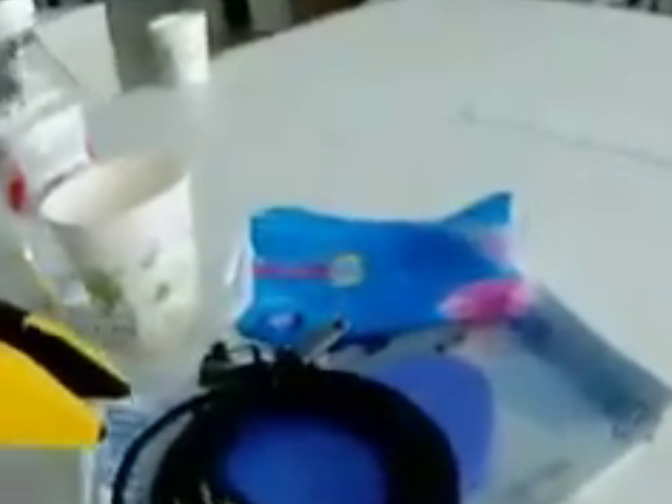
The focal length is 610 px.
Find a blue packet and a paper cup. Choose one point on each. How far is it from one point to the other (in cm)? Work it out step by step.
Blue packet: pixel (388, 280), depth ≈ 28.3 cm
Paper cup: pixel (177, 32), depth ≈ 65.5 cm
Gap in the image plane ≈ 37.4 cm
Depth gap = 65.5 - 28.3 = 37.2 cm
Straight-line distance = √(gap in the image plane² + depth gap²) = √(37.4² + 37.2²) = 52.8 cm
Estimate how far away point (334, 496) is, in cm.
19.3
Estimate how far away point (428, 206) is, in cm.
38.0
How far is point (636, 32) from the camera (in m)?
0.775
